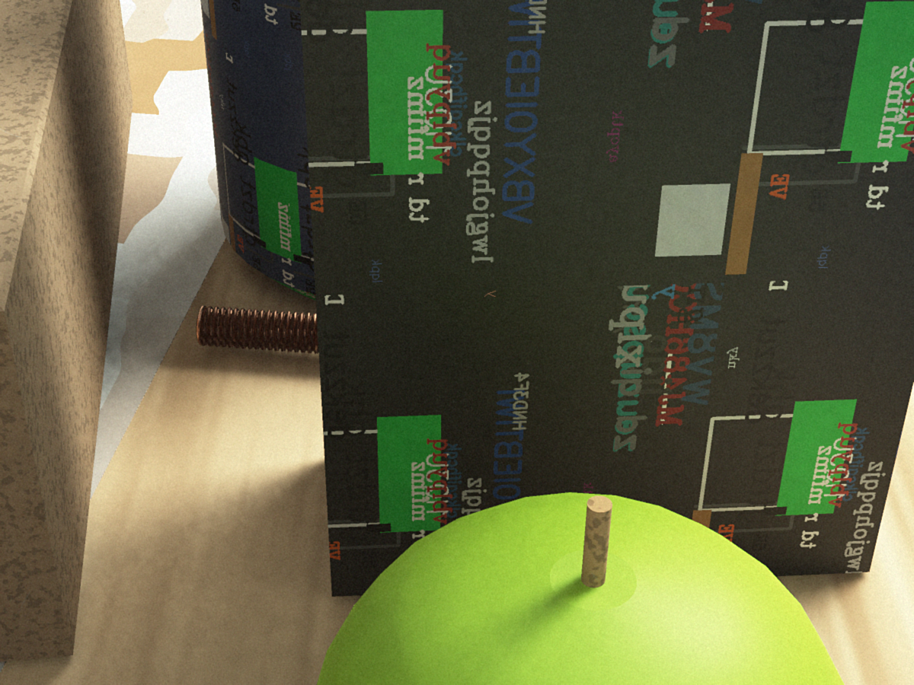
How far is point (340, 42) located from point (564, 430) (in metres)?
0.068

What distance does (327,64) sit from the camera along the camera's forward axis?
0.575ft

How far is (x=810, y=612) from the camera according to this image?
0.225m

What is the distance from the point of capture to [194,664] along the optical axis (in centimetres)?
21.5

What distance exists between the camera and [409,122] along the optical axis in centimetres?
18.1

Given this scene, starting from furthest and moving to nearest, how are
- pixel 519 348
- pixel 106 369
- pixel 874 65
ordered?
pixel 106 369, pixel 519 348, pixel 874 65

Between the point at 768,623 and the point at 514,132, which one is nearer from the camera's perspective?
the point at 768,623

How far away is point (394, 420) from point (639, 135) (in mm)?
54

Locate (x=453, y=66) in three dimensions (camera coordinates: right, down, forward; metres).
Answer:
(0.000, -0.034, 0.177)

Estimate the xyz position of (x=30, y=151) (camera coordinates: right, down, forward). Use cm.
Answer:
(-6.3, -2.8, 21.4)

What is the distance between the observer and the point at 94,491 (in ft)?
0.809

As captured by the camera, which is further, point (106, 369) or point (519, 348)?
point (106, 369)

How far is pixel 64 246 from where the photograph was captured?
0.234 metres

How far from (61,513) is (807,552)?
0.114 m

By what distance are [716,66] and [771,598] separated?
2.61 inches

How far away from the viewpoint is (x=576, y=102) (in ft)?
0.593

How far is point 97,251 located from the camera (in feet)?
0.910

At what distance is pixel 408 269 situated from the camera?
0.632 ft

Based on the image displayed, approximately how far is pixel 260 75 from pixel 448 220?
0.298 ft

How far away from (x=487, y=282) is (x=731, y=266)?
0.033m

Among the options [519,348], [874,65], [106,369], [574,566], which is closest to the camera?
[574,566]

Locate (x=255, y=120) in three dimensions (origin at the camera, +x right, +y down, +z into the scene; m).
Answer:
(-0.038, -0.042, 0.273)

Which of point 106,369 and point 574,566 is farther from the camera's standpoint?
point 106,369
